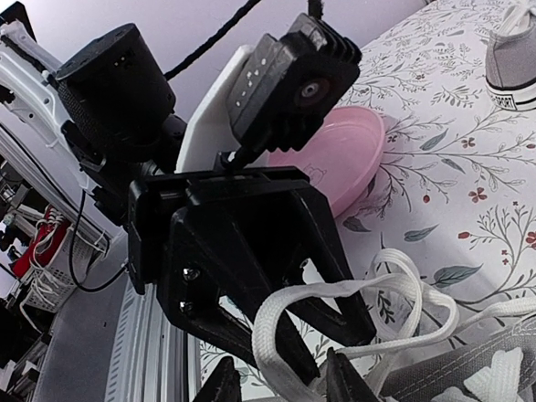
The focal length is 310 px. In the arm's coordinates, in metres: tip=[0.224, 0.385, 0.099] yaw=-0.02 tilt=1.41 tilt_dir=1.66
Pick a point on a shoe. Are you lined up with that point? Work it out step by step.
Shoe: at (528, 52)
Spot straight below the gripper: (290, 371)
Error right in the image ≈ 0.223 m
Error up in the image ≈ 0.170 m
Image right, in the arm's axes = (cos(yaw), sin(yaw)) = (cos(-0.02), sin(-0.02)) = (1.000, -0.020)
Image up, in the arm's axes = (-sin(yaw), cos(yaw)) = (0.020, 1.000)
Move = error right × image right + error up × image up = 0.223 × (1.000, -0.020) + 0.170 × (0.020, 1.000) = (0.226, 0.166) m
Goal = tip + move = (0.224, 0.385) + (0.226, 0.166) = (0.450, 0.551) m
Distance to move = √(0.226² + 0.166²) = 0.280 m
Lined up (within 0.02 m)? 0.280 ≥ 0.02, so no
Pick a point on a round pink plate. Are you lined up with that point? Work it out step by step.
Round pink plate: at (341, 157)
Spot straight below the gripper: (290, 371)
Error right in the image ≈ 0.026 m
Error up in the image ≈ 0.251 m
Image right, in the arm's axes = (cos(yaw), sin(yaw)) = (cos(-0.02), sin(-0.02)) = (1.000, -0.020)
Image up, in the arm's axes = (-sin(yaw), cos(yaw)) = (0.020, 1.000)
Move = error right × image right + error up × image up = 0.026 × (1.000, -0.020) + 0.251 × (0.020, 1.000) = (0.031, 0.250) m
Goal = tip + move = (0.224, 0.385) + (0.031, 0.250) = (0.255, 0.635) m
Distance to move = √(0.031² + 0.250²) = 0.252 m
Lined up (within 0.02 m)? 0.252 ≥ 0.02, so no
